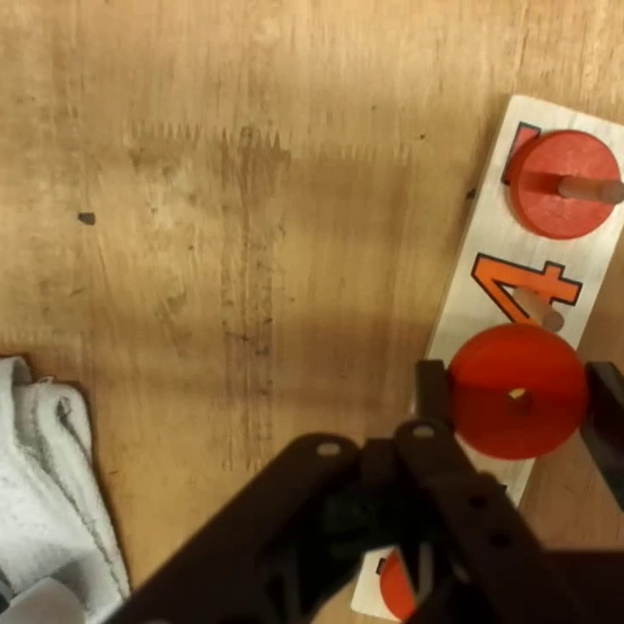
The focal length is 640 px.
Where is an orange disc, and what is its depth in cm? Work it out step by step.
Location: (516, 369)
Endpoints: (514, 323), (522, 458)
Size in the image = sqrt((522 - 514)**2 + (458 - 323)**2) = 135 px
Real size ~ 3.6 cm
Depth = focal length * real size / size in the image = 640 * 3.6 / 135 = 17.1 cm
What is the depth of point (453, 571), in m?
0.09
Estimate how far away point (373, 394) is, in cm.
25.5
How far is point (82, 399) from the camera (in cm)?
24.9
